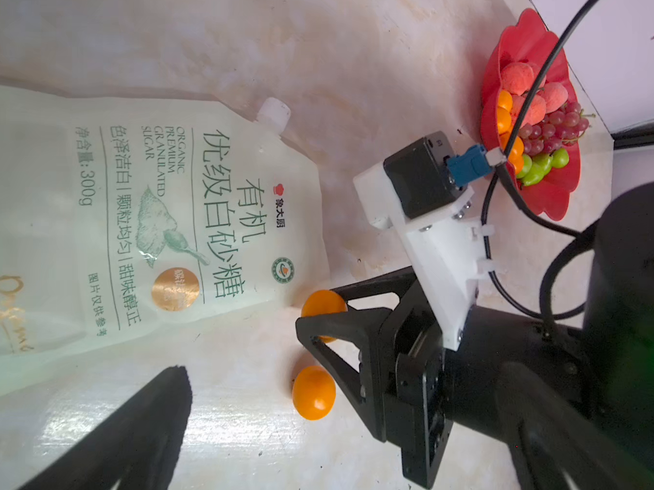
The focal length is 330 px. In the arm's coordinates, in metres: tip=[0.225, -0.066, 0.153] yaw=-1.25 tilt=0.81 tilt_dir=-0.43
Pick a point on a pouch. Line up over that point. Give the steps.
Pouch: pixel (72, 235)
Spot straight below the gripper: (209, 304)
Error right in the picture ≈ -0.070 m
Error up in the picture ≈ 0.041 m
Picture right, in the arm's axes = (cos(yaw), sin(yaw)) = (cos(-1.25), sin(-1.25)) = (0.315, -0.949)
Picture up, in the arm's axes = (-sin(yaw), cos(yaw)) = (0.949, 0.315)
Move = error right × picture right + error up × picture up = -0.070 × (0.315, -0.949) + 0.041 × (0.949, 0.315) = (0.017, 0.079) m
Target = tip + move = (0.225, -0.066) + (0.017, 0.079) = (0.242, 0.013) m
Length of the move = √(0.017² + 0.079²) = 0.081 m
Lined up to begin with (within 0.02 m)? 0.081 ≥ 0.02, so no
